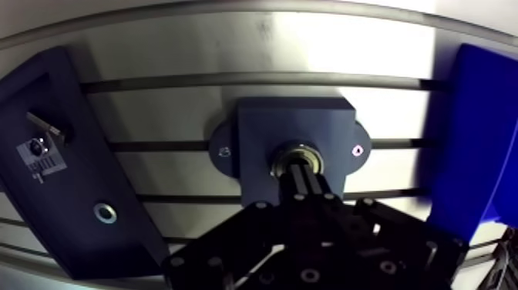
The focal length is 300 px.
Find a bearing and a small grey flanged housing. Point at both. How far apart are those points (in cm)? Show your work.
Bearing: pixel (287, 154), depth ≈ 18.4 cm
Small grey flanged housing: pixel (262, 131), depth ≈ 18.5 cm
Offset in the image plane ≈ 2.1 cm
Depth offset = 18.5 - 18.4 = 0.1 cm
Distance = √(offset in the image plane² + depth offset²) = √(2.1² + 0.1²) = 2.1 cm
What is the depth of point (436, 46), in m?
0.177
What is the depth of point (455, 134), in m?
0.194
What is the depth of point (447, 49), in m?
0.178
